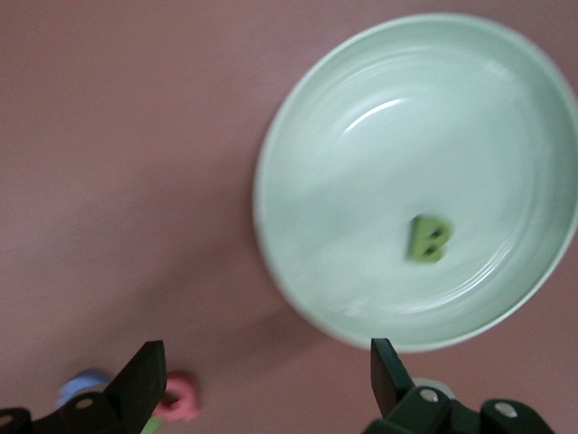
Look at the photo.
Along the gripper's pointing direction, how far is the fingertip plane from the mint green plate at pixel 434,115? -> Roughly 6.5 centimeters.
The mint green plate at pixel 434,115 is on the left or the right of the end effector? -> My answer: right.
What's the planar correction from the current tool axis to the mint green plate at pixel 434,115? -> Move the gripper 10.1 centimeters to the right and 11.7 centimeters up.
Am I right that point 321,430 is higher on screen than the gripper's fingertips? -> No.
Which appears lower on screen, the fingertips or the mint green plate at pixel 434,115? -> The fingertips are lower in the picture.
